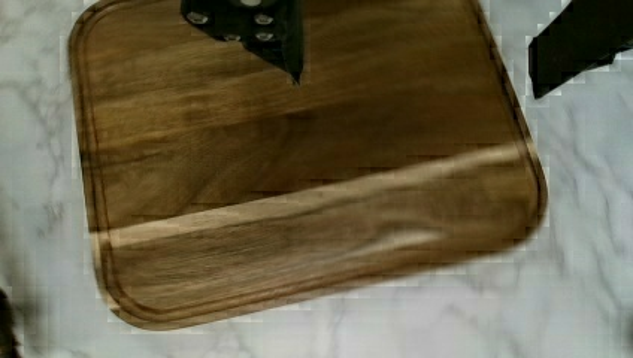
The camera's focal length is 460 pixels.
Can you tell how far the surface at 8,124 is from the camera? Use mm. The camera is 413 mm from the surface at 8,124.
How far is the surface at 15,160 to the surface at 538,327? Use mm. Roughly 480 mm in a straight line.
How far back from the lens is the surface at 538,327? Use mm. The camera is 402 mm from the surface at 538,327.
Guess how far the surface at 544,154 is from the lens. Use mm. 442 mm.
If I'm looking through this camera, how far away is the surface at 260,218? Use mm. That's 390 mm.
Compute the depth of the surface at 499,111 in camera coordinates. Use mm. It's roughly 434 mm from the lens.
